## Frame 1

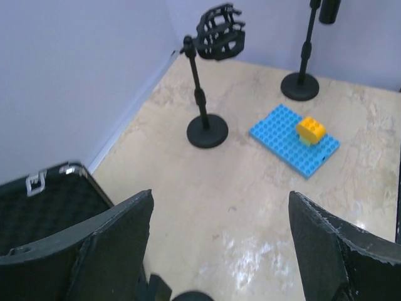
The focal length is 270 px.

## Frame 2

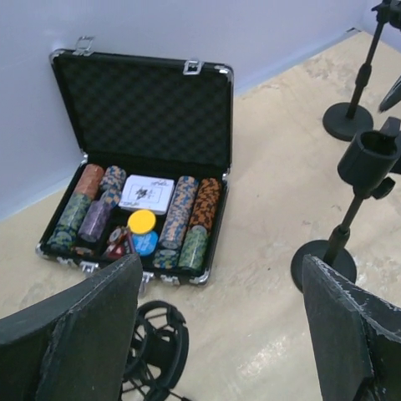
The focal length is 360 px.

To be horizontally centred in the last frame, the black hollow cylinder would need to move left.
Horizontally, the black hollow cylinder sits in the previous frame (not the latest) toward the right.
